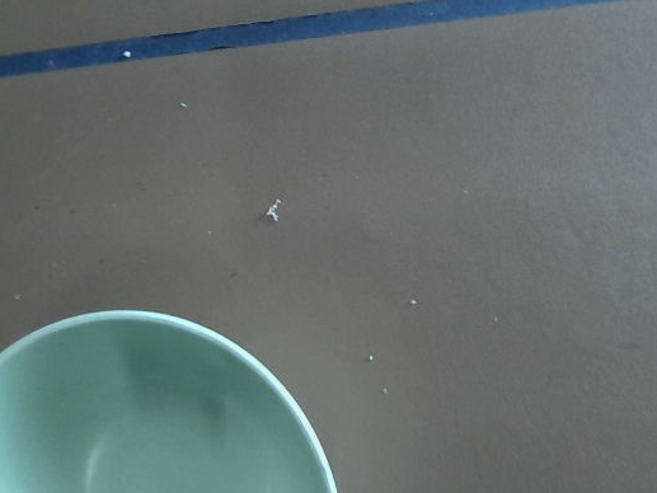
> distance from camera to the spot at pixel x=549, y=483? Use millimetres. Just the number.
218
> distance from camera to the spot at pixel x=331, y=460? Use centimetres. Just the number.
22.5
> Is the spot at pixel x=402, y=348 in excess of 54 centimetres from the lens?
no
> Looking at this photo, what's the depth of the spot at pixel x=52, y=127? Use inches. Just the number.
9.9
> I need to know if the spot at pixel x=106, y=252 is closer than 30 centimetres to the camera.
yes
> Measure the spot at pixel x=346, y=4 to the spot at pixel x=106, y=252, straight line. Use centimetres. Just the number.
14.4
